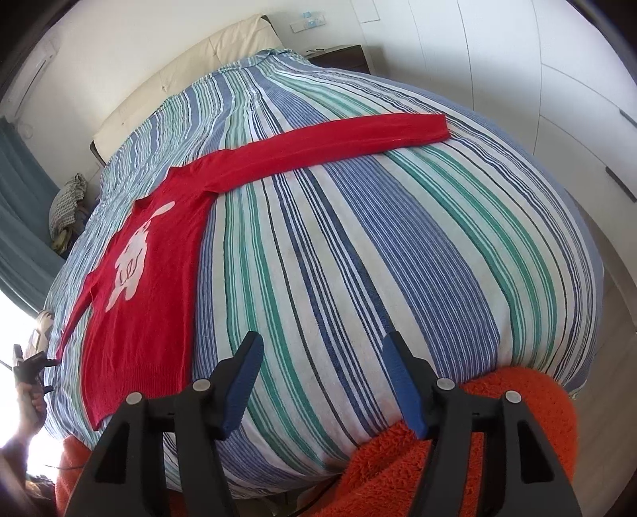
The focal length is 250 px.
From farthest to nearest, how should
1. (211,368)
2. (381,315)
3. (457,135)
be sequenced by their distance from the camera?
(457,135), (211,368), (381,315)

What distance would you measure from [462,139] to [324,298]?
22.3 cm

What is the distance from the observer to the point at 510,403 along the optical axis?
55 millimetres

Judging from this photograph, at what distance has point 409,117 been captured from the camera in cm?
24.4

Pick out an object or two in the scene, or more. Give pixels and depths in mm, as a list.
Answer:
- striped bed [358,247]: 188 mm

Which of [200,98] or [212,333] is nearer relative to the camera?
[212,333]

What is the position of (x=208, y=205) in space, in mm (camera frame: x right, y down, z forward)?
(-160, -97, 313)

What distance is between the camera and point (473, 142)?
193 millimetres

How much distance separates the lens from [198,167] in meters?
0.409

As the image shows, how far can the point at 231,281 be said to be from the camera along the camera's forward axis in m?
0.220

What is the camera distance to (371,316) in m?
0.156

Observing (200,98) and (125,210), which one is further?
(200,98)

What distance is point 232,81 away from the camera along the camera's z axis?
3.331 feet

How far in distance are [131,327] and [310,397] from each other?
9.45 inches

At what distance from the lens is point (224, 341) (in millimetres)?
188

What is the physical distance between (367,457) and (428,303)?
0.118m

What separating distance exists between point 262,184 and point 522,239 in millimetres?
286

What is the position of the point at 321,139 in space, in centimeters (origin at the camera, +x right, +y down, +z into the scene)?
(0.1, -16.9, 27.7)
